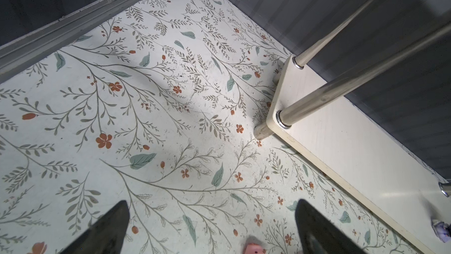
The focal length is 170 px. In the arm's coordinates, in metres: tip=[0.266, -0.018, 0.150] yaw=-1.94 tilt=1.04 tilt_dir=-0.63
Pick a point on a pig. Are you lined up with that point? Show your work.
Pig: at (253, 252)
Where the gripper would land if it went straight down: (164, 214)
Gap right in the picture ≈ 0.112 m
Gap up in the picture ≈ -0.039 m
Picture right, in the arm's axes = (cos(yaw), sin(yaw)) = (cos(-1.94), sin(-1.94)) = (-0.361, -0.933)
Picture up, in the arm's axes = (-sin(yaw), cos(yaw)) = (0.933, -0.361)
Move = gap right × picture right + gap up × picture up = 0.112 × (-0.361, -0.933) + (-0.039) × (0.933, -0.361) = (-0.077, -0.090) m
New position = tip + move = (0.266, -0.018) + (-0.077, -0.090) = (0.189, -0.108) m
Distance to move = √((-0.077)² + (-0.090)²) = 0.118 m
Lined up (within 0.02 m)? 0.118 ≥ 0.02, so no
